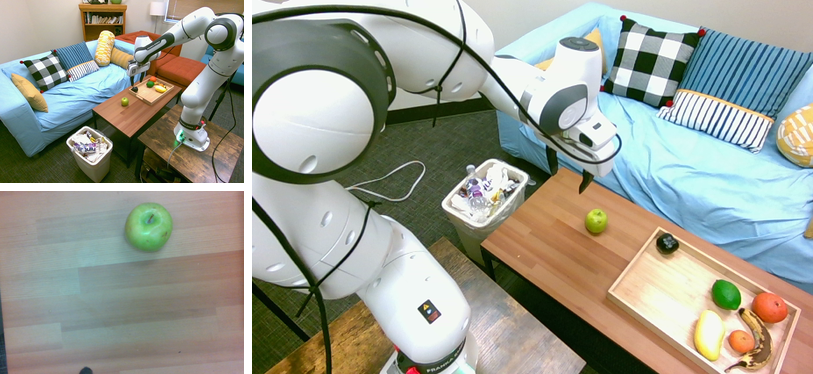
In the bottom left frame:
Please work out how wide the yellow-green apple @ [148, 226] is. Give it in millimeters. approximately 65 mm
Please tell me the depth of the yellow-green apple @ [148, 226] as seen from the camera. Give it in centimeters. approximately 36.9 cm
